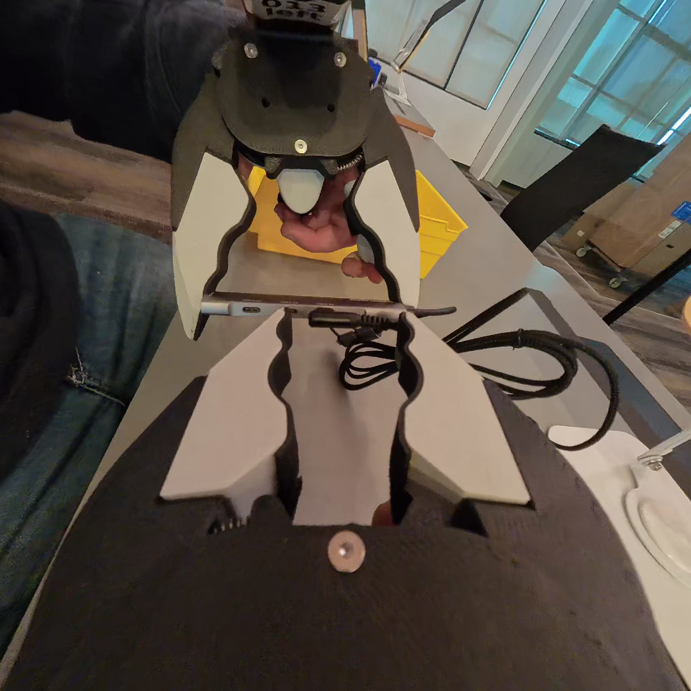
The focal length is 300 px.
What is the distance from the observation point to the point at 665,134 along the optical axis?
15.178ft

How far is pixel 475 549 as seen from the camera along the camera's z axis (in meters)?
0.051

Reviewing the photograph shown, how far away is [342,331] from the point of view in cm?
34.9

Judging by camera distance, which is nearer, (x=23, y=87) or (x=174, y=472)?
(x=174, y=472)

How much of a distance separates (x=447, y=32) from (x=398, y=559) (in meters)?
5.558

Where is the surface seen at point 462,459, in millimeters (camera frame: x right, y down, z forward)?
(27, 26, 69)

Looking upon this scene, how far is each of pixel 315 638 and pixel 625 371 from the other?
0.675 meters

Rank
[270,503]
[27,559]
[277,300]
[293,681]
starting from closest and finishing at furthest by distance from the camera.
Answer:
[293,681]
[270,503]
[277,300]
[27,559]

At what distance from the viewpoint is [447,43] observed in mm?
3828

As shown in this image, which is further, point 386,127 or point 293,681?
point 386,127

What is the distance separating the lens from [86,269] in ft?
0.960

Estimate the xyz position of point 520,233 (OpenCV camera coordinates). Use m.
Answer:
(0.662, -0.427, 1.146)

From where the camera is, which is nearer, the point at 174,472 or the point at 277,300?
the point at 174,472

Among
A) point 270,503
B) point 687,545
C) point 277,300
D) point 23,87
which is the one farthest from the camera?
point 687,545

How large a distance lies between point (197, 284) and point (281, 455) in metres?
0.119

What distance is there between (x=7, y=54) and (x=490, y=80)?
5.656m

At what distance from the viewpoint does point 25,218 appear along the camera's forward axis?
28.3 cm

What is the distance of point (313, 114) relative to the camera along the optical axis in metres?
0.144

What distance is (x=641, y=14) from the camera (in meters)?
3.644

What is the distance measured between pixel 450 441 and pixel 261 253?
38.5cm

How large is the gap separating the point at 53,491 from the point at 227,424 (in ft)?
0.756

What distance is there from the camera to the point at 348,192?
6.98 inches

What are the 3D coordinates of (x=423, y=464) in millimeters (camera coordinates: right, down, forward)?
(17, 27, 69)
